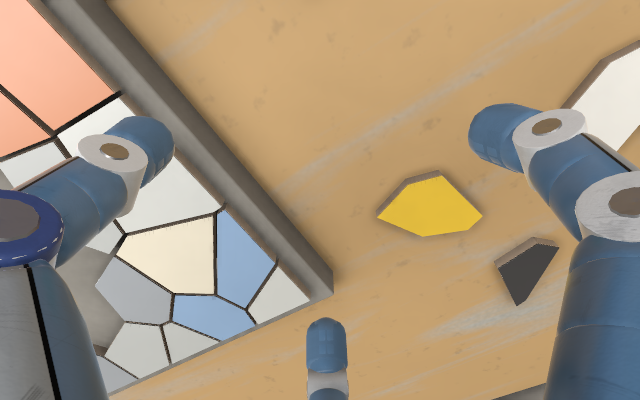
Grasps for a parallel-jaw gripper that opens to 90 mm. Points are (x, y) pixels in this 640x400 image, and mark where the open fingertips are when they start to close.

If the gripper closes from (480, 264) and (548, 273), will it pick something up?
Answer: Yes

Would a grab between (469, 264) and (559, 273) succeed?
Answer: Yes

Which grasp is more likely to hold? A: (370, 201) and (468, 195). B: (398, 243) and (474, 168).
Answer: B

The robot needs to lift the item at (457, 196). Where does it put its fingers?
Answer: [[403, 232], [456, 168]]

